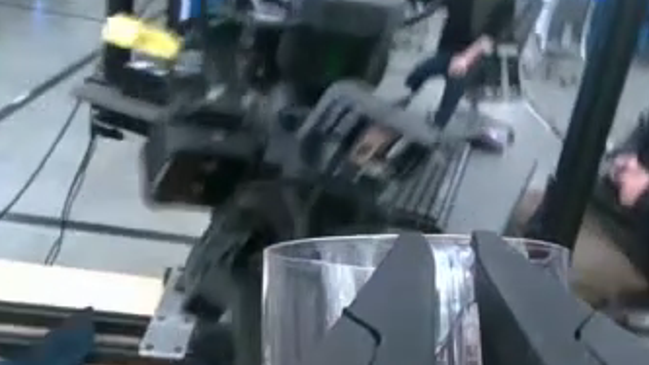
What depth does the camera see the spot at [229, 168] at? 0.331 m.
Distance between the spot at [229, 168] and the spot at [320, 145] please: 0.058 m.
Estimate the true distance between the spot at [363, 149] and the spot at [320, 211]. 0.036 m.
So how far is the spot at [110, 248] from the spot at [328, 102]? 2.502 m.
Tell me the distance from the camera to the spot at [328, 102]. 0.287 m.
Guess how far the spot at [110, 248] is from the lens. 2.623 m.
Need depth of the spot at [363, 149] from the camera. 0.296 m.
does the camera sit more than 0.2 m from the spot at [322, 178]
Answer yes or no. Yes.
